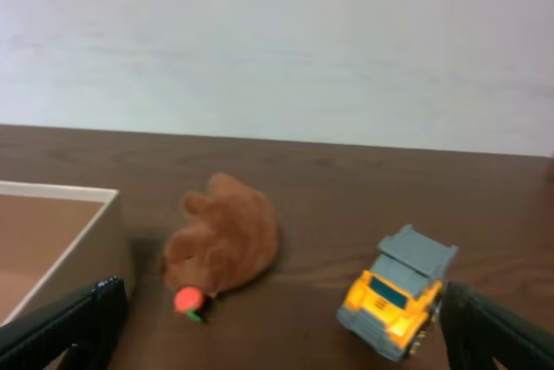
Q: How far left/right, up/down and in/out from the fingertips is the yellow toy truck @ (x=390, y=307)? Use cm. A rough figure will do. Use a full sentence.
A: The end effector reaches the yellow toy truck @ (x=390, y=307) with its fingertips after moving 8 cm right, 12 cm down and 12 cm forward.
